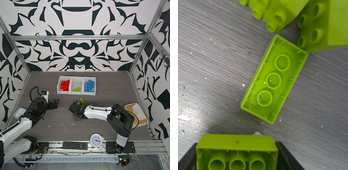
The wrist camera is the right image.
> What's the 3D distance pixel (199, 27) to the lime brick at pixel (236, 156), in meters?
Approximately 0.106 metres
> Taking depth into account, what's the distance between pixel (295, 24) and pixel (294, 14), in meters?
Approximately 0.037 metres
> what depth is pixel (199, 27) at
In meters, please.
Approximately 0.088 metres
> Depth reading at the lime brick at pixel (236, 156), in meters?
Approximately 0.085 metres
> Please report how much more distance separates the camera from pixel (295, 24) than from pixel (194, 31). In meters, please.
Approximately 0.025 metres
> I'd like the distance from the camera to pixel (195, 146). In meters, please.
Approximately 0.075 metres
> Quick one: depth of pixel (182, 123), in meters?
Approximately 0.092 metres
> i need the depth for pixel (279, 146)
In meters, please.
Approximately 0.088 metres
